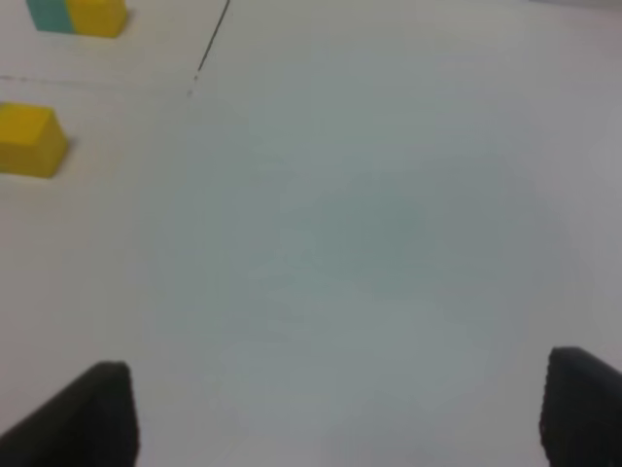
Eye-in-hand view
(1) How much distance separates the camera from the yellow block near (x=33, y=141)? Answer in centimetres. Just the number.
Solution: 42.6
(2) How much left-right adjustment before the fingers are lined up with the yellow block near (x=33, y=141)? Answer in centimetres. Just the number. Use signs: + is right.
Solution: -19.2
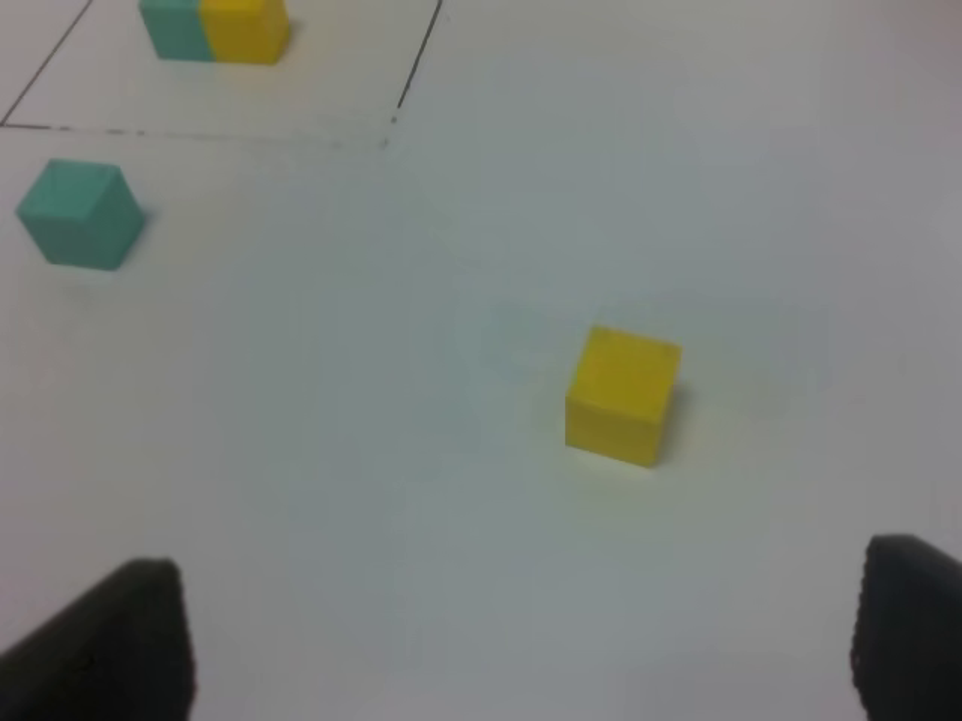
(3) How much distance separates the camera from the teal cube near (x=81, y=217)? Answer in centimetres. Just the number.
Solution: 45.4
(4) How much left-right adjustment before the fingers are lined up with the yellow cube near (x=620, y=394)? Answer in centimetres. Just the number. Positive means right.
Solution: 6.0
